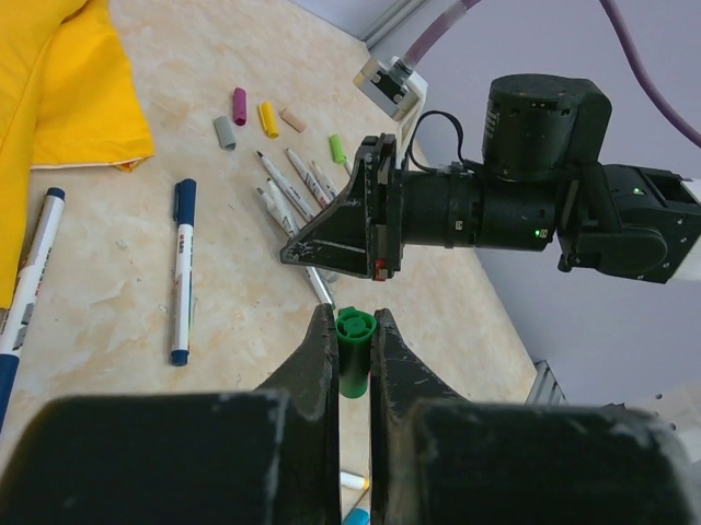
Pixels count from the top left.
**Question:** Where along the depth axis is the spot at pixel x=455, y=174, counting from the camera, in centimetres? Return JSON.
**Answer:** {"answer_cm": 30.6}

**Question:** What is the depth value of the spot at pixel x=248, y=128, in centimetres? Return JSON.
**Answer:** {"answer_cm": 42.1}

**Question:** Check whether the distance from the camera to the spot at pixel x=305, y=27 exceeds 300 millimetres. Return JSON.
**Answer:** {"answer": true}

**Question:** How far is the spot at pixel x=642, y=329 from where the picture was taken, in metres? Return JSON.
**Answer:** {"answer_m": 0.718}

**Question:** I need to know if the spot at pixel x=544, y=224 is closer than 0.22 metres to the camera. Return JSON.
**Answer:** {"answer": false}

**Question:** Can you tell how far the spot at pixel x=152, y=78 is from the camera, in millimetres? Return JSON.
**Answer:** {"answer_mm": 352}

